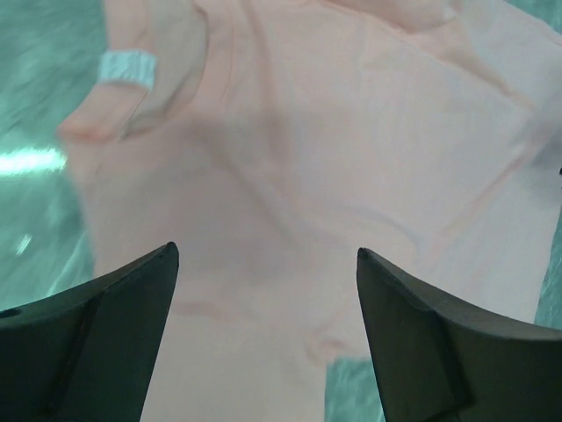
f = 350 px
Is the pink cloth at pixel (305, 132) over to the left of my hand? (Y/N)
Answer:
N
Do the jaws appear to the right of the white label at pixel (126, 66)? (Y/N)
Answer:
Y
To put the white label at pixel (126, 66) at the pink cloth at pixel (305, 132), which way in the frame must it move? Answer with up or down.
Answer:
down
